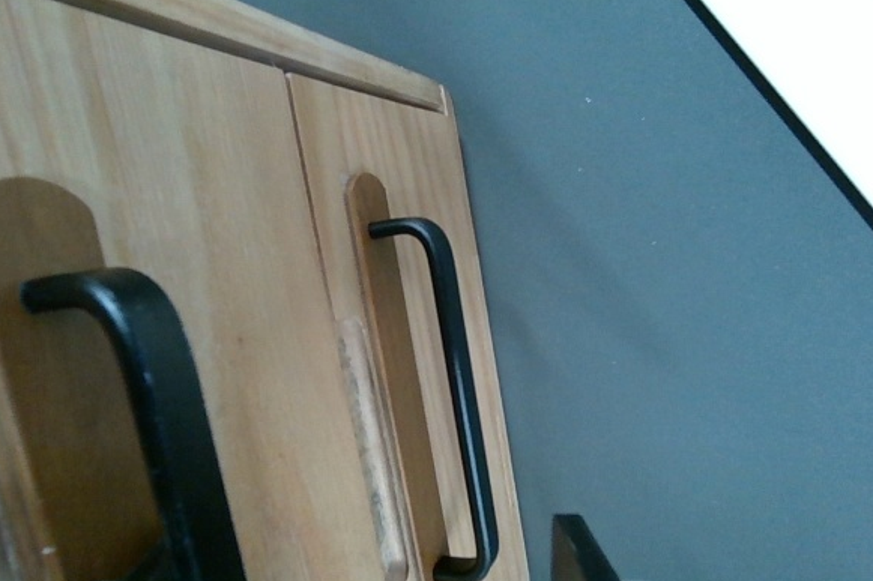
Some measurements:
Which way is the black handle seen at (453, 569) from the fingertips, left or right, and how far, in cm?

Close to 2.8 cm to the right.

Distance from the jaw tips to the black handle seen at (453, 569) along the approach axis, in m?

0.105 m forward.

